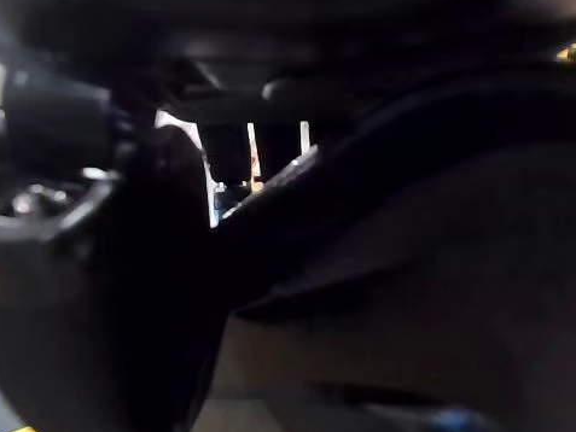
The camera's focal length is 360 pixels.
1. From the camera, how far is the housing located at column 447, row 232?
Close to 64 mm.
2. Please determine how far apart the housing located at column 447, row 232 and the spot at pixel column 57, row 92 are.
65 mm or so.
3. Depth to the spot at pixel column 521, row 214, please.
It's 61 mm away.
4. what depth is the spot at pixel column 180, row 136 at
Estimated at 62 mm.
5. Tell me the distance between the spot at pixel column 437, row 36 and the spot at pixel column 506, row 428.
62 mm or so.
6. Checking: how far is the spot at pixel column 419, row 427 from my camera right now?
Somewhere near 65 mm.
